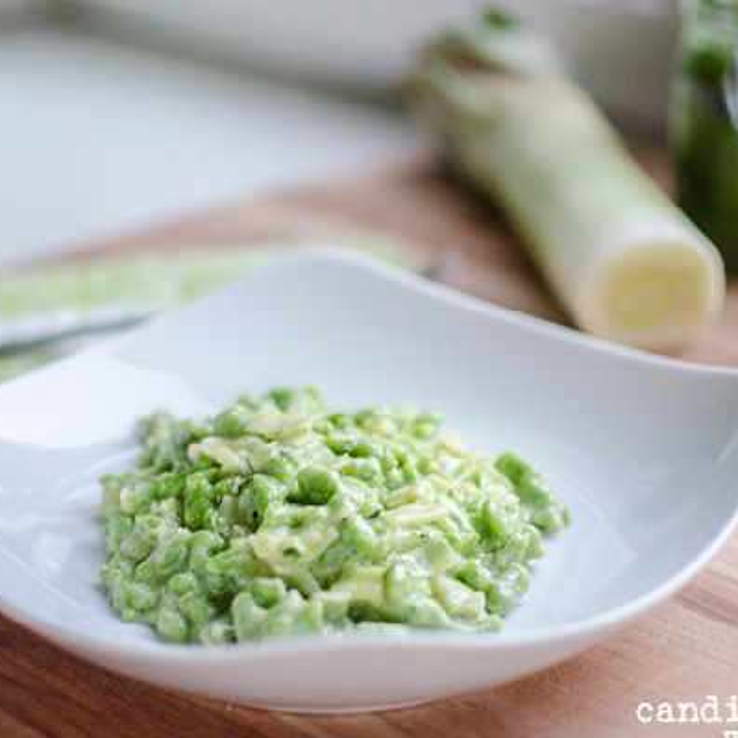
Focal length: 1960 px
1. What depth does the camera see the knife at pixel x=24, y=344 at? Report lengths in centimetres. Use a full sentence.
Measured from the camera, the knife at pixel x=24, y=344 is 65cm away.
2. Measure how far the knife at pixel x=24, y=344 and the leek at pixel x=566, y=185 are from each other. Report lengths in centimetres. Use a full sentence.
The distance separating the knife at pixel x=24, y=344 and the leek at pixel x=566, y=185 is roughly 20cm.
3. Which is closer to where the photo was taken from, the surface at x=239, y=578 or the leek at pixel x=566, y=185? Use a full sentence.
Between the surface at x=239, y=578 and the leek at pixel x=566, y=185, the one that comes first in depth is the surface at x=239, y=578.
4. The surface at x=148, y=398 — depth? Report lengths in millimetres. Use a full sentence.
The camera sees the surface at x=148, y=398 at a depth of 590mm.
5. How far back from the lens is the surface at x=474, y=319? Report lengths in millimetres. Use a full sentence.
The estimated depth of the surface at x=474, y=319 from the camera is 605mm.
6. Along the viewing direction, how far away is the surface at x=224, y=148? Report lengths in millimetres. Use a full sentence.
From the lens, the surface at x=224, y=148 is about 962mm away.
